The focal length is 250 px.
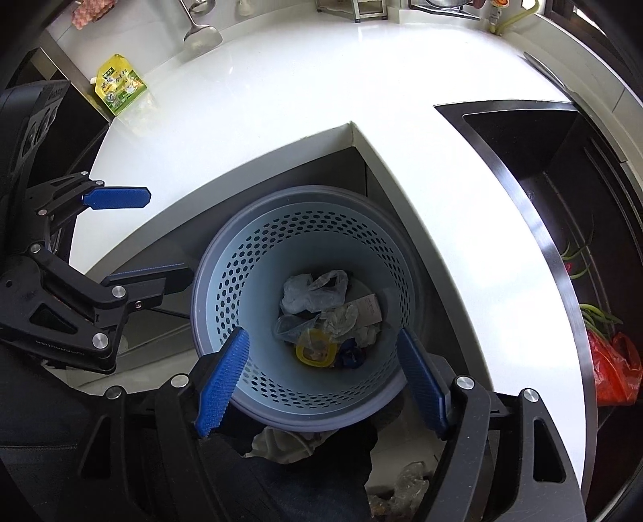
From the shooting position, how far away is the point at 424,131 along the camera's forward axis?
0.470ft

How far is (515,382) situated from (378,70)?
0.926 ft

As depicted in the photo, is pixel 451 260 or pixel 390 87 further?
pixel 390 87

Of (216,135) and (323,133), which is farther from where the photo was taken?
(216,135)

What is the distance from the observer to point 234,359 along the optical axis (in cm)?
9.6

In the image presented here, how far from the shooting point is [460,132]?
13.8 cm

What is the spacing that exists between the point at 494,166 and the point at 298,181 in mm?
170

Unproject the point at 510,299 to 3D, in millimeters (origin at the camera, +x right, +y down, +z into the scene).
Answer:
(94, 13, 98)

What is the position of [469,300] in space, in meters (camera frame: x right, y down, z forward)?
(0.070, 0.013, 0.103)

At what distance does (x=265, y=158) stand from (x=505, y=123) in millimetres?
228

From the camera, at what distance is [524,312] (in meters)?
0.094

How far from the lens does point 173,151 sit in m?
0.200

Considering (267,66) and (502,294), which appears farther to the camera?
(267,66)

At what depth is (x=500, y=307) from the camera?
0.098 meters

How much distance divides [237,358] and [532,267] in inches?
6.24

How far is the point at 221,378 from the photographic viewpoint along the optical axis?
0.081m

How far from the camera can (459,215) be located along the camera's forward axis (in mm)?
118
